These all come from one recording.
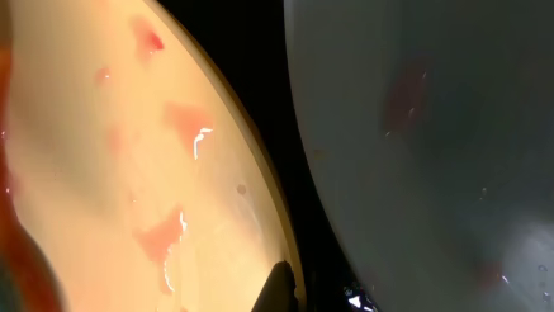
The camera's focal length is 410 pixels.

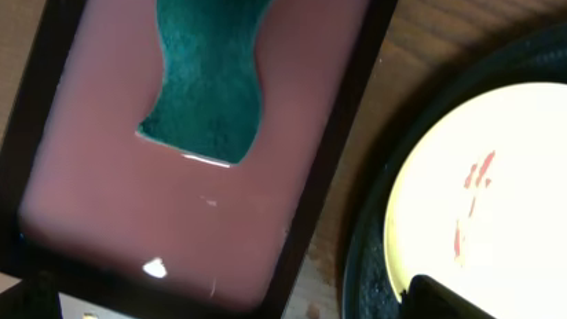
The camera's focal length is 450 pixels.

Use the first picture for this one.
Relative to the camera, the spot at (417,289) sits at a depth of 7.9 cm.
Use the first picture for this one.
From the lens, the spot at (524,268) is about 7.7 cm away.
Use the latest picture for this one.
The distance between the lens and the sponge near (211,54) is 25.7 cm.
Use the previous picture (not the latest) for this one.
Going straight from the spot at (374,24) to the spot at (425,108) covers 1.7 cm.
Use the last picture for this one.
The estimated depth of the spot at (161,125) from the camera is 25.8 cm.
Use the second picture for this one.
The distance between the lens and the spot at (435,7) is 29.8 cm.
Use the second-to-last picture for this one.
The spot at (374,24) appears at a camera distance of 6.7 cm.
